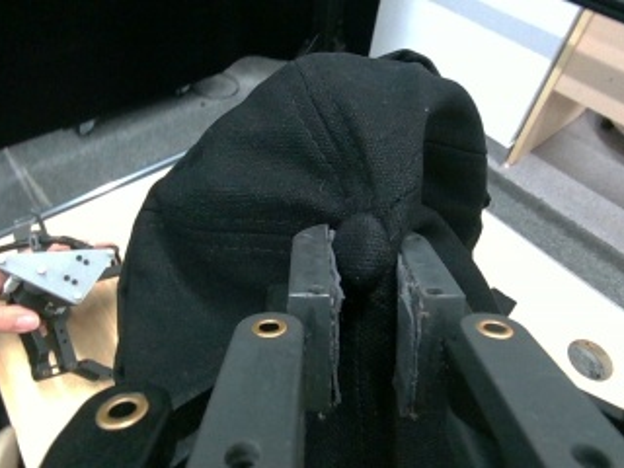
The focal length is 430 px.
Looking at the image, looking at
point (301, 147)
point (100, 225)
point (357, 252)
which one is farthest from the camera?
point (100, 225)

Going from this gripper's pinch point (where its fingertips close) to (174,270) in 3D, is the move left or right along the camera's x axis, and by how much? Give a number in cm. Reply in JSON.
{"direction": "left", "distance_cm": 6.3}

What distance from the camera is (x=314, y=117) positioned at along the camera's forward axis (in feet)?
0.41

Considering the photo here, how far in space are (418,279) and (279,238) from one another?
0.181 ft

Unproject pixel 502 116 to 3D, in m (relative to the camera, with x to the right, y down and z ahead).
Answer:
(0.689, -0.428, 1.518)

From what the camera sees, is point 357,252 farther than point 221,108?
No

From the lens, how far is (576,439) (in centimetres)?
4.8

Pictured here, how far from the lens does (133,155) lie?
1538 mm

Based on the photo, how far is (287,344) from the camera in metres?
0.07

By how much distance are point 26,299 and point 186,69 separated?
1496mm

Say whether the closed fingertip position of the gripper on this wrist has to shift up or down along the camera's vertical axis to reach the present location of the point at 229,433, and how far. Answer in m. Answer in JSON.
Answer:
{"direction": "down", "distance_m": 0.017}

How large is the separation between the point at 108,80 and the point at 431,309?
1.68 m

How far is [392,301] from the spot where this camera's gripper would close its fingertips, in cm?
2.0

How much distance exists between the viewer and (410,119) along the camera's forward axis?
0.12m

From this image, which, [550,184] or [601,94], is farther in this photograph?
[550,184]

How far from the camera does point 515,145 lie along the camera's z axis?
60.22 inches

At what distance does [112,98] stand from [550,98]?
1.53 metres

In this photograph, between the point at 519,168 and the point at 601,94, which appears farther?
the point at 519,168

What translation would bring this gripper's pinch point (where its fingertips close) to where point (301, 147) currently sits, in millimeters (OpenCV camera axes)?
(-14, -32, 12)

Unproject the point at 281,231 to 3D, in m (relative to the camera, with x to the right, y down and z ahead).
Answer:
(-0.009, -0.001, 0.128)

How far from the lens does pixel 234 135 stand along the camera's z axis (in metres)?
0.15

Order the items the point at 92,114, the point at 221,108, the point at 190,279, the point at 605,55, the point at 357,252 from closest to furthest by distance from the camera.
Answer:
1. the point at 357,252
2. the point at 190,279
3. the point at 605,55
4. the point at 92,114
5. the point at 221,108

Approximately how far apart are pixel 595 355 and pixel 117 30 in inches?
61.38

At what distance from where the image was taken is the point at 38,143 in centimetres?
155.0

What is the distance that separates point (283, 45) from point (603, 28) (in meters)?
1.19

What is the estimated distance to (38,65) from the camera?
130.1cm

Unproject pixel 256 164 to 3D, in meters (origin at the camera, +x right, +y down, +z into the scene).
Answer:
(-0.018, -0.022, 0.136)
